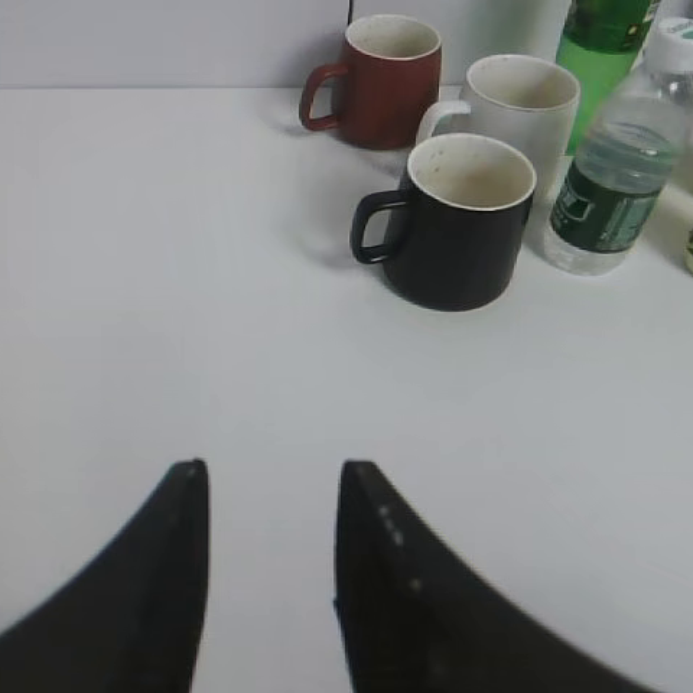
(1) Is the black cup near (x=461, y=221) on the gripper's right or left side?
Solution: right
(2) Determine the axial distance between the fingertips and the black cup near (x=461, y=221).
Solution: 324 mm
